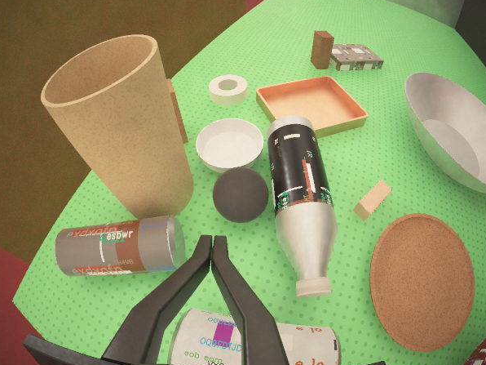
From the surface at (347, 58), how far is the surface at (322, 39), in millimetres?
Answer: 79 mm.
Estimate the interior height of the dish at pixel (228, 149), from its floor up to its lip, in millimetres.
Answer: 18 mm.
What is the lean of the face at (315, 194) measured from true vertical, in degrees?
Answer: 79°.
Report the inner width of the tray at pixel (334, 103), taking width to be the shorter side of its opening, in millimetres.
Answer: 105 mm.
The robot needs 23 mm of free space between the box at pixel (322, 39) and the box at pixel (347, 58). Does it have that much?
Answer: No.
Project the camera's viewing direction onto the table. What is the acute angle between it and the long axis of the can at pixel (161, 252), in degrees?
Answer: 82°.
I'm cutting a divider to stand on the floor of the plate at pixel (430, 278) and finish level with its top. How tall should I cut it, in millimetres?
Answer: 11 mm.
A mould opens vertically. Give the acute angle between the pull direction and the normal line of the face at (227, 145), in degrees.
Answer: 0°.
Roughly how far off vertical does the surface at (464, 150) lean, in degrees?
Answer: 90°.
